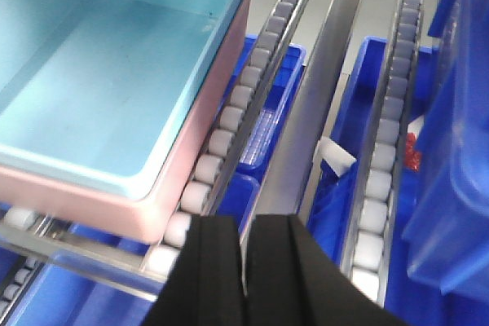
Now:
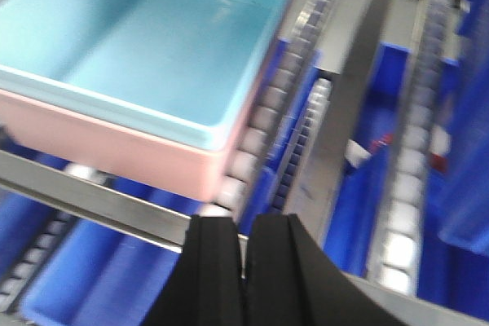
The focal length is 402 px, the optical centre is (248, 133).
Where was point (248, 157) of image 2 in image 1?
[201, 188]
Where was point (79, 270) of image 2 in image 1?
[64, 292]
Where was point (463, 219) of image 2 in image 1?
[429, 257]
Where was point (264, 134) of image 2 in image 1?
[219, 160]
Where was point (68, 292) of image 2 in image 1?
[54, 315]
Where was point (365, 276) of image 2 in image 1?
hidden
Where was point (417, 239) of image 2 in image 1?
[386, 273]
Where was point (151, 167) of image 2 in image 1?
[85, 212]
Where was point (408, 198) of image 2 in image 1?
[376, 226]
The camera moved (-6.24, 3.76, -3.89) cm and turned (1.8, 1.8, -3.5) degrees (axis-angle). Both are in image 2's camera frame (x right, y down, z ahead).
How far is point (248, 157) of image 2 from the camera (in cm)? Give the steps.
In image 1: (201, 188)
Lens distortion: small
Without the rotation = (201, 188) rotated by (-1.8, -1.8, 3.5) degrees = (184, 198)
Parallax in x = 184 − 248 = -64 px
Pixels from centre = 184 − 248 = -64 px
Depth = (focal length × move right − pixels from centre × move ahead) ÷ parallax = (402 × (-6.24) − (-64) × (-3.89)) ÷ (-64) = (-2508.48 − 248.96) ÷ (-64) = -2757.44 ÷ (-64) = 43.1 cm
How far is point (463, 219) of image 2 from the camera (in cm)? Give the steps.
In image 1: (429, 257)
Lens distortion: small
Without the rotation = (429, 257) rotated by (-1.8, -1.8, 3.5) degrees = (408, 280)
Parallax in y = 280 − 219 = 61 px
Pixels from centre = 280 − 133 = 147 px
Depth = (focal length × move down − pixels from centre × move ahead) ÷ parallax = (402 × 3.76 − 147 × (-3.89)) ÷ 61 = (1511.52 − (-571.83)) ÷ 61 = 2083.35 ÷ 61 = 34.2 cm
